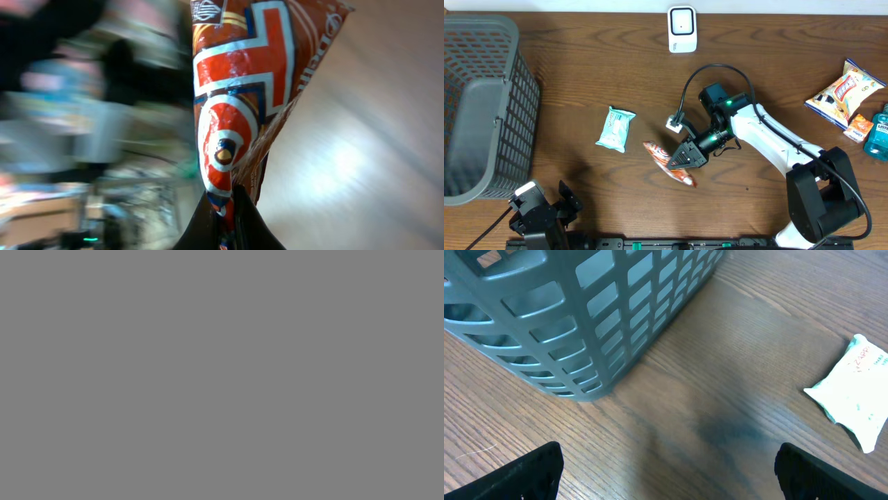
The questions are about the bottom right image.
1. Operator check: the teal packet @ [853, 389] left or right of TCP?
right
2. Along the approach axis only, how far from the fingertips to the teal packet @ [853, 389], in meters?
approximately 0.147 m
